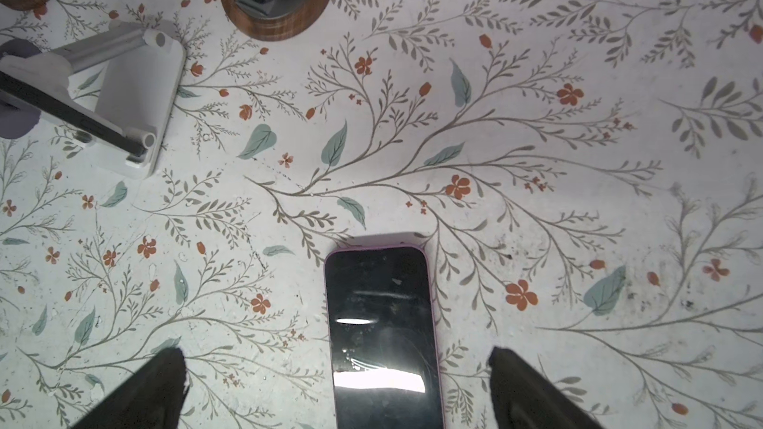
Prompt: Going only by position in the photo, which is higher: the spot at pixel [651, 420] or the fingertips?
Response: The fingertips.

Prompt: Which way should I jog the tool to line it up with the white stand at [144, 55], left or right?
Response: Left.

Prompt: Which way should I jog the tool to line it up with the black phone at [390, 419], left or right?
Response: Right.

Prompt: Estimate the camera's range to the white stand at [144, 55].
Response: 25.7 cm.

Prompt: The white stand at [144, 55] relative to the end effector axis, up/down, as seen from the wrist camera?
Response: 6.0 cm up.

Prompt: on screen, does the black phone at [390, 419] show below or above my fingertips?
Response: Below.

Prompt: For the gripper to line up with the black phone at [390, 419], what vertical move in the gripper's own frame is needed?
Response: 13.4 cm down.

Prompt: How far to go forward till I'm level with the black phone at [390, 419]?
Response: 5.9 cm.

